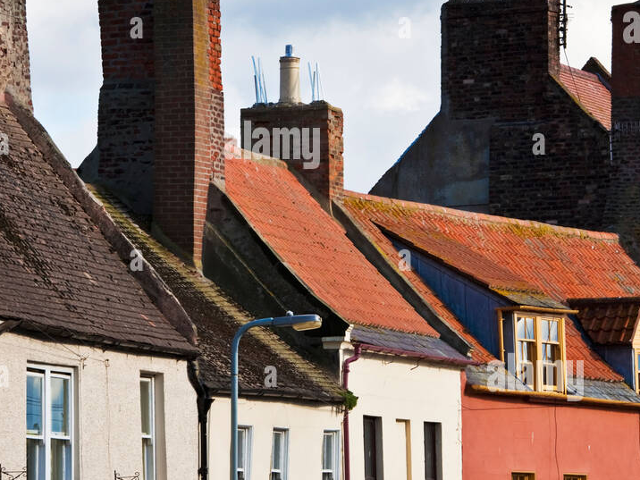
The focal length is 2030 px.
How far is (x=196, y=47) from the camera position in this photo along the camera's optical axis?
32.8m

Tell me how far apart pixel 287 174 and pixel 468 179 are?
43.8 feet

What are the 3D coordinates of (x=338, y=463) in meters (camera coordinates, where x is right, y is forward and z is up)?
(0.28, 31.70, -3.47)

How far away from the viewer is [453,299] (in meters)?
38.8

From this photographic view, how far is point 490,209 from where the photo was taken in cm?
5061

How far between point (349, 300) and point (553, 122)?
1710 cm

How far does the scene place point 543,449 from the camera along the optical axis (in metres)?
37.8

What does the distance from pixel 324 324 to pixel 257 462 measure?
3212 millimetres

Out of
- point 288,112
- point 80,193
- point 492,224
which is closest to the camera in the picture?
point 80,193

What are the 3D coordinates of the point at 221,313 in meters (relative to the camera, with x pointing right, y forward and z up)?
(-1.54, 31.72, -1.14)

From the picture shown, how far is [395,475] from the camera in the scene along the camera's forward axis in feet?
110

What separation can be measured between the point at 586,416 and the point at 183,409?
13979 millimetres

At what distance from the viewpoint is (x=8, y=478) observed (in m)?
22.6

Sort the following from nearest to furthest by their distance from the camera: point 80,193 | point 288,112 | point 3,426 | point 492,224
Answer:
point 3,426
point 80,193
point 288,112
point 492,224

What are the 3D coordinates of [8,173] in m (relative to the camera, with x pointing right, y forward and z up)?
(-4.15, 27.00, 0.88)

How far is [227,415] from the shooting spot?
28.7m

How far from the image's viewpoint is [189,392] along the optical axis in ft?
91.6

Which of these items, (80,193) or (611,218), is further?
(611,218)

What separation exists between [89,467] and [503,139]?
27.1 meters

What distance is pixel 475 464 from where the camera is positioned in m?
36.0

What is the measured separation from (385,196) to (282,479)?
21.5 m

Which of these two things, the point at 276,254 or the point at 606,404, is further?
the point at 606,404

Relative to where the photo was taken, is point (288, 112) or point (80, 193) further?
point (288, 112)
